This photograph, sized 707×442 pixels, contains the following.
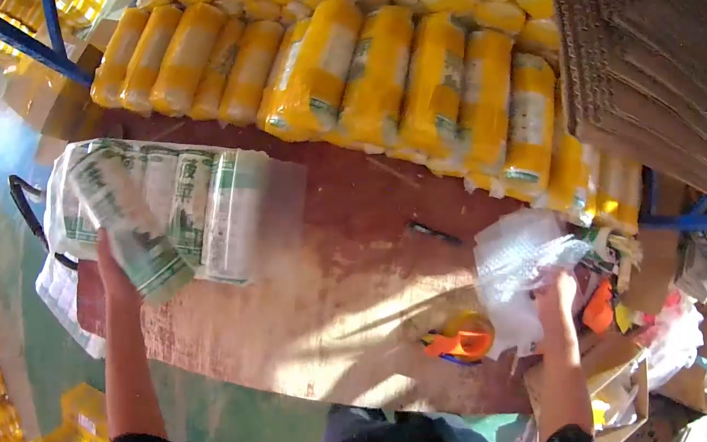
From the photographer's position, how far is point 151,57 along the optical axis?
554mm

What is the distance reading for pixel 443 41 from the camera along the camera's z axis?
491 mm

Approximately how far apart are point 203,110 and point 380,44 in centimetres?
41.1

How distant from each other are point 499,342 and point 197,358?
0.738 m

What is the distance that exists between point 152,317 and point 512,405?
988 mm

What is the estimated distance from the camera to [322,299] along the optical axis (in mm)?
734

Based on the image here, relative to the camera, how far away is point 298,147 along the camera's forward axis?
73.4cm

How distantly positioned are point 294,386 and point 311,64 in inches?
26.95

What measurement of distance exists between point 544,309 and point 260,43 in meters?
0.782

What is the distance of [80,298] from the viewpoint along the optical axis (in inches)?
27.43

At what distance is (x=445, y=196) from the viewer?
2.413 feet

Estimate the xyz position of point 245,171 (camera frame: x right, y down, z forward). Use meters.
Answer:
(-0.192, -0.089, 0.573)

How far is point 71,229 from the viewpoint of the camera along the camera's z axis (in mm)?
550

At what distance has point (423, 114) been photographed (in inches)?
19.45

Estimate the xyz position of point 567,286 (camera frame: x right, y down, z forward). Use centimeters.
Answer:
(38.2, 11.2, 50.3)

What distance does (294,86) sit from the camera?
49.9cm

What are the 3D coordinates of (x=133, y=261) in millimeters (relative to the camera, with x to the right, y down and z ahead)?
(-297, 51, 381)

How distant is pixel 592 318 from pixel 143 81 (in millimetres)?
1237
